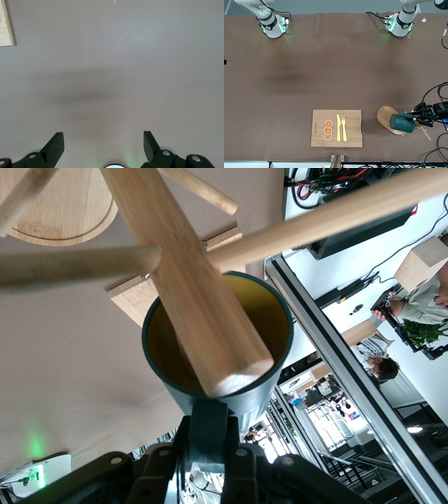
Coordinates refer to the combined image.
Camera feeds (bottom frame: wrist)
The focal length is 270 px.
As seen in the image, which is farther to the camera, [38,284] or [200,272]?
[200,272]

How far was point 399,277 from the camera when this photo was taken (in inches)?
43.48

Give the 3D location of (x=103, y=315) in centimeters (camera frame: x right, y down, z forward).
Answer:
(-21.9, -4.2, 48.1)

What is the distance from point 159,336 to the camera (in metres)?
0.158

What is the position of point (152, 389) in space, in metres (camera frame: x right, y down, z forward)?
(-0.246, 0.167, 0.911)

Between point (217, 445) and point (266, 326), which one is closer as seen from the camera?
point (217, 445)

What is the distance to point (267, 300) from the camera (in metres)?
0.163

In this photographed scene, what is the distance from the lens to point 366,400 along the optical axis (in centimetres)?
45.5

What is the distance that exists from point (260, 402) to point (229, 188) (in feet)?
1.112

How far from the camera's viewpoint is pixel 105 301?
455 millimetres

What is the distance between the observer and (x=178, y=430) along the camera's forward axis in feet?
0.461

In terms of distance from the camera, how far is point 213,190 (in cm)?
18.3

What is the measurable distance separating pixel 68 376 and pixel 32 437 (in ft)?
1.114

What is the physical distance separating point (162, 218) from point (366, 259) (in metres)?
0.904

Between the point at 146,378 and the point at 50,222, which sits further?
the point at 146,378

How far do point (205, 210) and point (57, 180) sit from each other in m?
0.191

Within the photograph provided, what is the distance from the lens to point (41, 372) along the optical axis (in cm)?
53.7

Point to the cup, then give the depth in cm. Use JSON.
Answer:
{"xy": [260, 397], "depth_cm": 14.2}
